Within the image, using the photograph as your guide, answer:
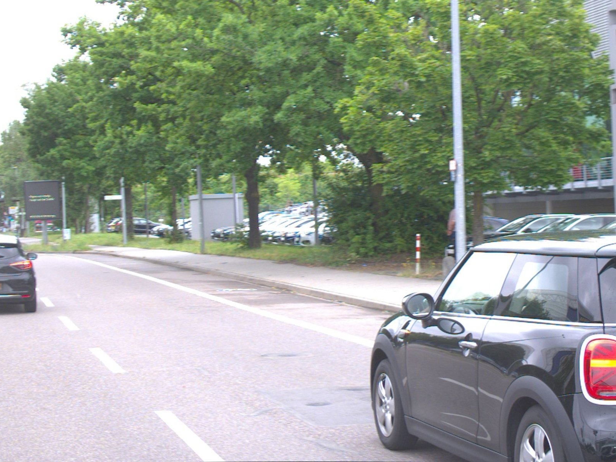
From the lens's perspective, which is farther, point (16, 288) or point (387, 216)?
point (387, 216)

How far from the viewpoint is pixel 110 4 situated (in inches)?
1824

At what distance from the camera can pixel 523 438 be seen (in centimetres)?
665

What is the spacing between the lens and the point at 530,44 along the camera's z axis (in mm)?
30797

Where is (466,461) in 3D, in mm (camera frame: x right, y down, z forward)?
(901, 1300, 7502)

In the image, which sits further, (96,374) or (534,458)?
(96,374)

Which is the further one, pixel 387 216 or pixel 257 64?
pixel 387 216

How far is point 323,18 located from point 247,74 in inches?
244

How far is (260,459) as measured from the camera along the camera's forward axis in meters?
8.73

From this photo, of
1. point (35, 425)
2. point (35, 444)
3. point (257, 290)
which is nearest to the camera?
point (35, 444)

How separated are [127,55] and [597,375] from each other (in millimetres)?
42615

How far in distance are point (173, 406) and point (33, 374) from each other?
3237 mm

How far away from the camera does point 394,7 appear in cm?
3268

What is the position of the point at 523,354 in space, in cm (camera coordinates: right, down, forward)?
(108, 61, 659)

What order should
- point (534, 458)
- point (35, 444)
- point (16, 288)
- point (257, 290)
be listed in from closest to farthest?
1. point (534, 458)
2. point (35, 444)
3. point (16, 288)
4. point (257, 290)

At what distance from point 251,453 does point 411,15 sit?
77.5ft

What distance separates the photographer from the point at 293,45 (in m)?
32.4

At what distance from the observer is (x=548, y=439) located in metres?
6.28

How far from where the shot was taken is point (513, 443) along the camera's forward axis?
261 inches

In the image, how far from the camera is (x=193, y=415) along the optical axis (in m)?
10.8

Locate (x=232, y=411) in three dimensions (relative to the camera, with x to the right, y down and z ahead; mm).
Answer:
(-628, 1497, 11022)

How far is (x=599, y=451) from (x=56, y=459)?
4.39m

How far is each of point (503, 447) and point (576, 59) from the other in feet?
69.4
